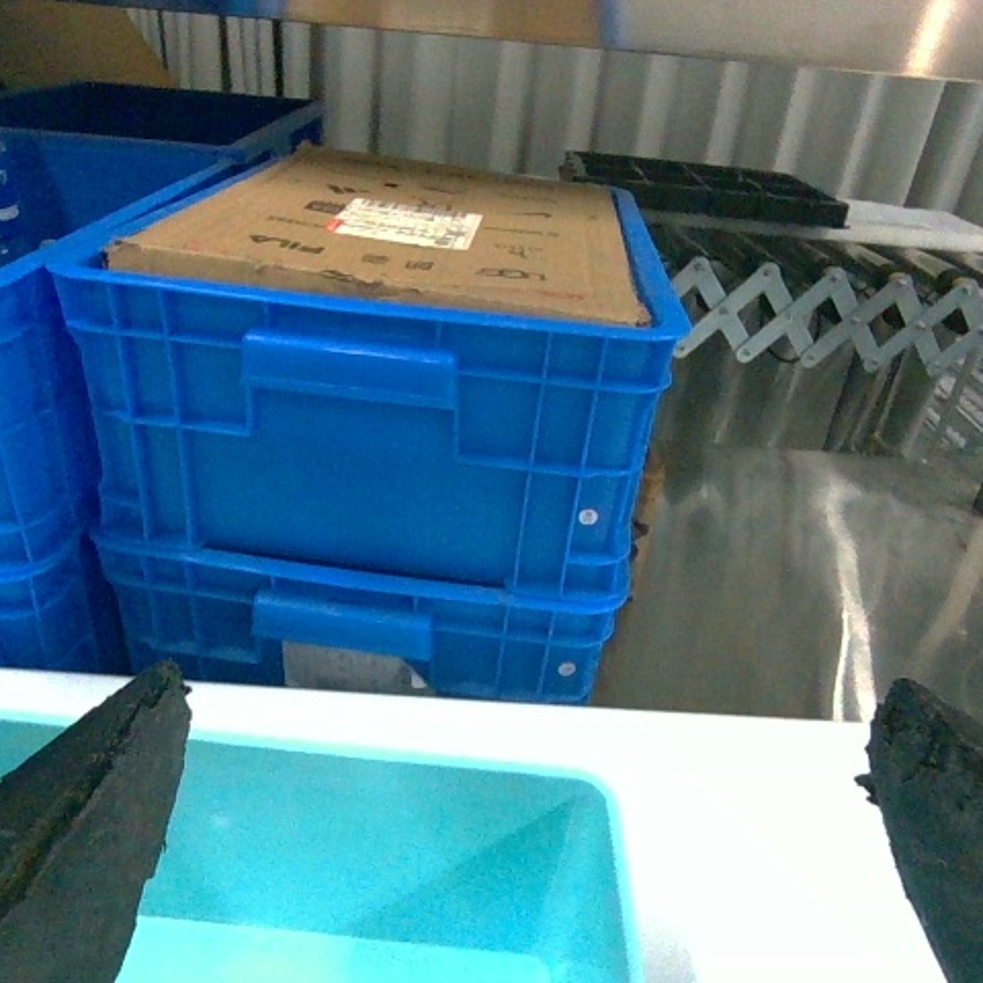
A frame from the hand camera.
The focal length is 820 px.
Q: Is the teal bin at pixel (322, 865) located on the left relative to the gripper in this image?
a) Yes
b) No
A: a
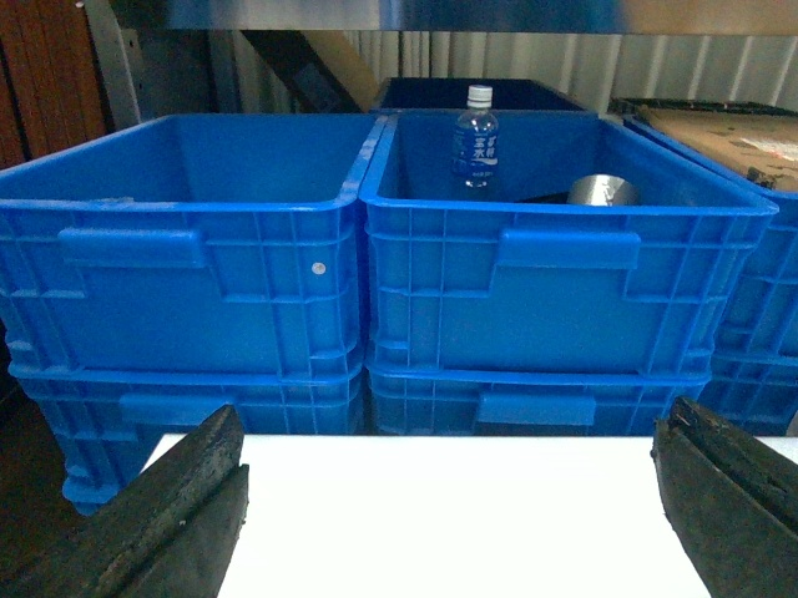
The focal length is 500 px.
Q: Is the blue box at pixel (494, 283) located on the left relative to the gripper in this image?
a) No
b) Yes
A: a
